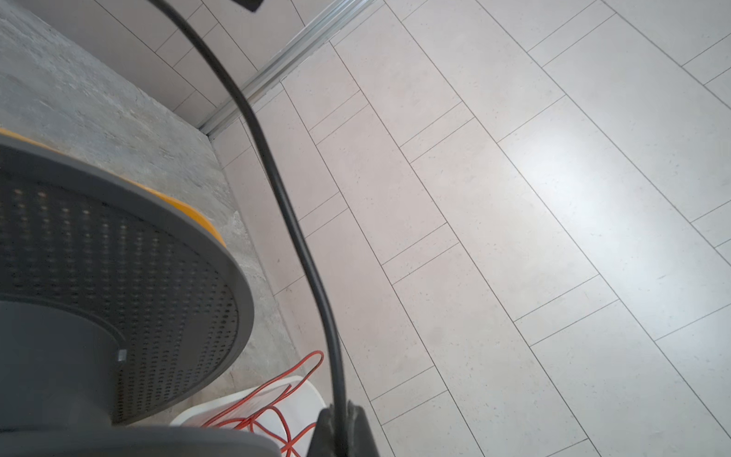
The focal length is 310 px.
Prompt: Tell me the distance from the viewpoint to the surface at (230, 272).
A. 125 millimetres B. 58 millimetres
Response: A. 125 millimetres

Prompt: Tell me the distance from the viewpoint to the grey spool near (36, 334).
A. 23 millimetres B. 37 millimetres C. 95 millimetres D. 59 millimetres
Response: C. 95 millimetres

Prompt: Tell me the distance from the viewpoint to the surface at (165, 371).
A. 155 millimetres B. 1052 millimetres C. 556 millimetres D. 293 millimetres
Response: A. 155 millimetres

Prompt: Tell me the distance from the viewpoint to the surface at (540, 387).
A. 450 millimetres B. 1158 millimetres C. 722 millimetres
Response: A. 450 millimetres

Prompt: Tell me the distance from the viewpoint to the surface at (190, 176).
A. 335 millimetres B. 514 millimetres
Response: B. 514 millimetres

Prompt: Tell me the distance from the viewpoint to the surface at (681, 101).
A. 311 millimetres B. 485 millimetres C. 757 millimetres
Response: B. 485 millimetres

